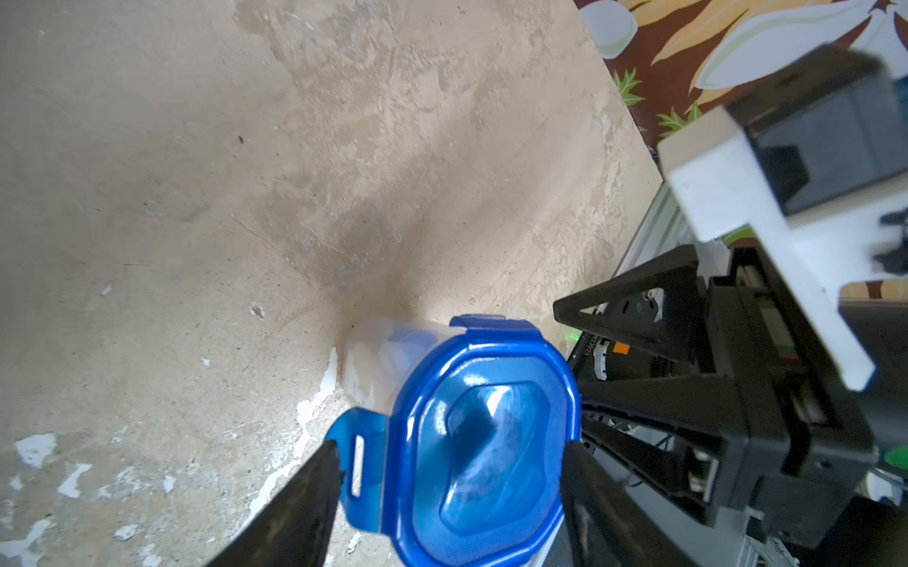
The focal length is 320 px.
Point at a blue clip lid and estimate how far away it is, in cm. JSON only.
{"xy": [461, 499], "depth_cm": 10.7}
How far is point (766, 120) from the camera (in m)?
0.081
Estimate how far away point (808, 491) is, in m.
0.103
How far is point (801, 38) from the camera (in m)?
0.313
